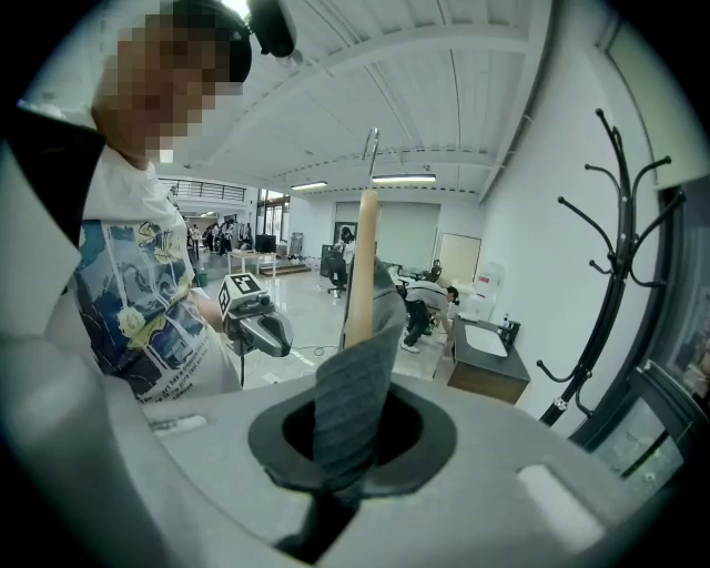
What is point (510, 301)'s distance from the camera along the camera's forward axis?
1.274 meters

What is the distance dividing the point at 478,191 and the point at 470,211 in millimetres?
556

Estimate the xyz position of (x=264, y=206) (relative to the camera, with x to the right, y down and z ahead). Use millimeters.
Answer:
(-3021, -2602, 4780)

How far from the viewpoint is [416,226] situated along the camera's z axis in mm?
4207

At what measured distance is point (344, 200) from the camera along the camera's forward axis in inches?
185.30

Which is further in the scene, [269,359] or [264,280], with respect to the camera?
[264,280]

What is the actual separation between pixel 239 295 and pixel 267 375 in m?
1.531

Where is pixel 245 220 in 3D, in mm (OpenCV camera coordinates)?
(-3726, -2218, 4803)

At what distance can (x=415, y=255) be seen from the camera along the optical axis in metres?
4.336

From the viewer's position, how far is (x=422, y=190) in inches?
156.22

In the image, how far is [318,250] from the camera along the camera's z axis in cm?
520.6

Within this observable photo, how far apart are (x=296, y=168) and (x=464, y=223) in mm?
4358

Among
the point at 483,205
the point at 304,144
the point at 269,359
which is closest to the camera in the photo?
the point at 269,359

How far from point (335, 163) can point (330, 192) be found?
1.698 metres

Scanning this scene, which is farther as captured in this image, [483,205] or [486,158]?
[483,205]

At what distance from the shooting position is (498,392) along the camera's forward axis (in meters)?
0.671

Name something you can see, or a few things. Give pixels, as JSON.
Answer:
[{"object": "hanger", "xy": [362, 267]}, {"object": "cloth", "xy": [352, 376]}]

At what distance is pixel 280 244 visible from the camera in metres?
5.192
